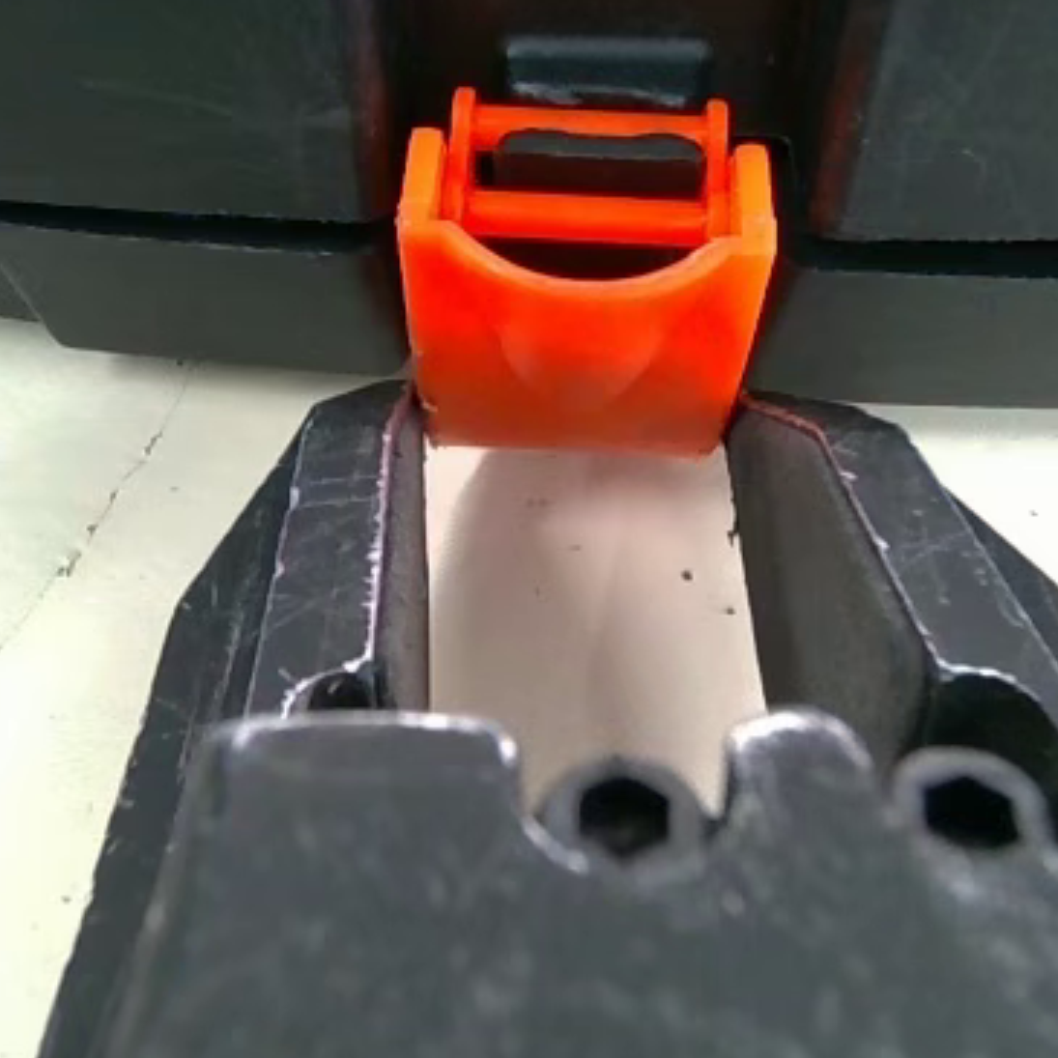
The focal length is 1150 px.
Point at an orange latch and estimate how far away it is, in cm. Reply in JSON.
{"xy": [589, 297], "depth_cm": 8.3}
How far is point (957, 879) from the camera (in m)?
0.050
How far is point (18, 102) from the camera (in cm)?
8.9
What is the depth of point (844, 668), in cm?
7.4
